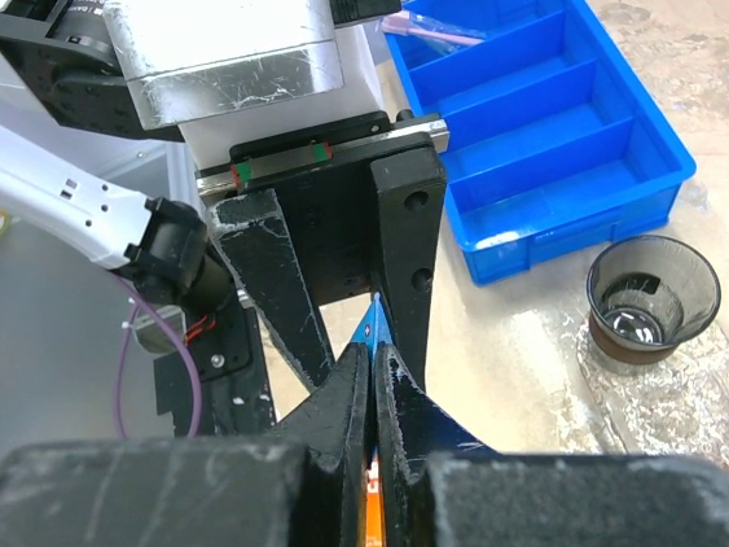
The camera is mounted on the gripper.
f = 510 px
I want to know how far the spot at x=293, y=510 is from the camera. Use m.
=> Approximately 0.037 m
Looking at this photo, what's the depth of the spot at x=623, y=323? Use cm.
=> Approximately 41.0 cm
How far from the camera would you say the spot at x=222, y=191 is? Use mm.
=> Approximately 152 mm
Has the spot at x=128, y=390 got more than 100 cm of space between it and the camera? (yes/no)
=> No
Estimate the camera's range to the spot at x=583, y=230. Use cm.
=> Approximately 44.1 cm
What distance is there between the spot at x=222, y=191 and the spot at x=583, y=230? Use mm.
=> Approximately 372 mm
